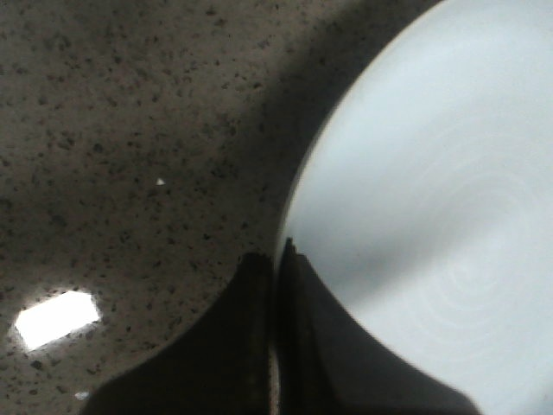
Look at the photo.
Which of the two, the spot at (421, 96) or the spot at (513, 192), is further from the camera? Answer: The spot at (513, 192)
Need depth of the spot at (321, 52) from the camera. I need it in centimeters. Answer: 15.2 cm
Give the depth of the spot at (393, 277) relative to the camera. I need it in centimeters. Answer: 15.0 cm
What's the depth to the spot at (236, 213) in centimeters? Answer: 14.7 cm
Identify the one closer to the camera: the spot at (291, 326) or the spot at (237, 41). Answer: The spot at (291, 326)
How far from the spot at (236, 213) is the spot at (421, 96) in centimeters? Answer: 7.3 cm
